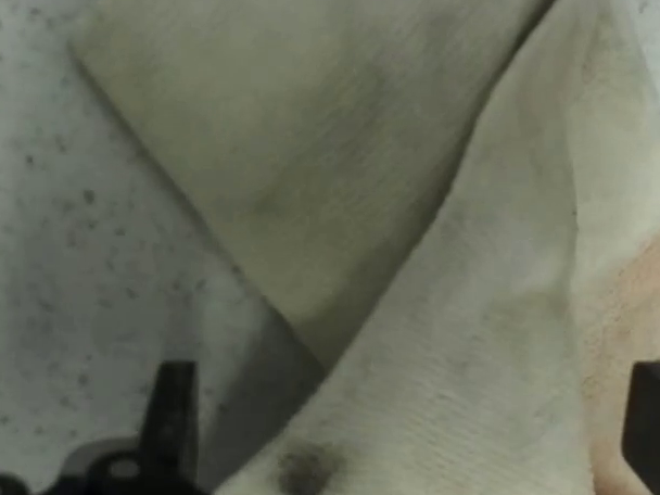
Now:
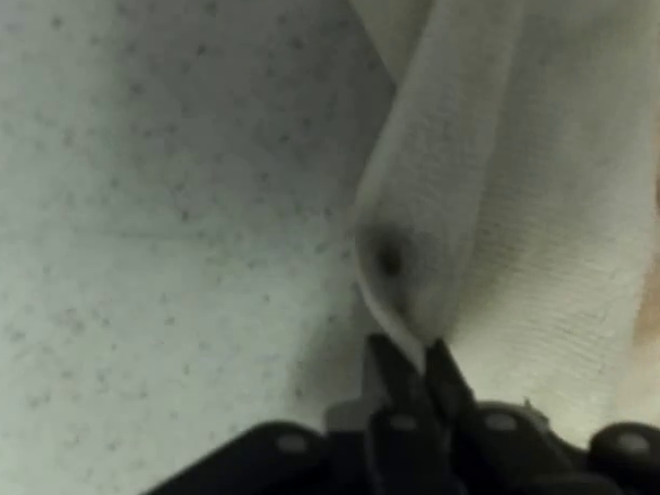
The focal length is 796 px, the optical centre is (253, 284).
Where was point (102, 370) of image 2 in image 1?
out of view
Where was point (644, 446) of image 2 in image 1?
on the gripper
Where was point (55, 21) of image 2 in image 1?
[5, 425]
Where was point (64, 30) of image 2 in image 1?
[13, 432]
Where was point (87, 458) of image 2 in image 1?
out of view
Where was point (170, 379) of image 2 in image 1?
out of view
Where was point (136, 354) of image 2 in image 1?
out of view
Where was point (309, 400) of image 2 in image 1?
out of view
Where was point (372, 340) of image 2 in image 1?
on the gripper
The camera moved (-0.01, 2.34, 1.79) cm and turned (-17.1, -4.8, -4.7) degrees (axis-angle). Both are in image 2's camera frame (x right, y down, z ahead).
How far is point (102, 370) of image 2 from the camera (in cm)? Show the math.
In image 1: out of view, so can't triangulate
Depth ≈ 17.8 cm
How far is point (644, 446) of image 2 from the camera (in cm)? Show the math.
In image 1: it moves with the camera, so can't triangulate
Depth ≈ 11.8 cm
